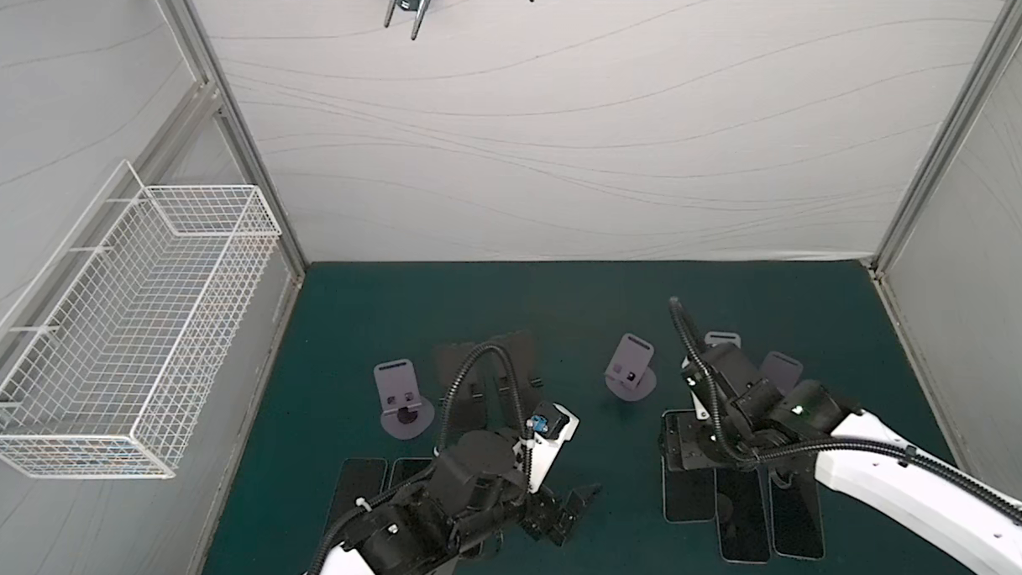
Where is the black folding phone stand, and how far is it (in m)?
(458, 366), 0.957 m
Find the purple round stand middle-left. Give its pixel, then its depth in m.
(404, 408), 0.969 m
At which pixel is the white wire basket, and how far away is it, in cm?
(113, 359), 69.8 cm
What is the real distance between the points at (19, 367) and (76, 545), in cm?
23.7
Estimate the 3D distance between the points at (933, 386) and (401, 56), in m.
1.08
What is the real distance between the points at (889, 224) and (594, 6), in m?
0.73
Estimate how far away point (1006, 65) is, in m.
0.93
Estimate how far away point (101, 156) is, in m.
0.75
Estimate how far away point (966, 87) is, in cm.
98.2
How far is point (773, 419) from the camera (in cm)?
56.3
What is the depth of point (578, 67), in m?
0.94
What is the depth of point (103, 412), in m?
0.66
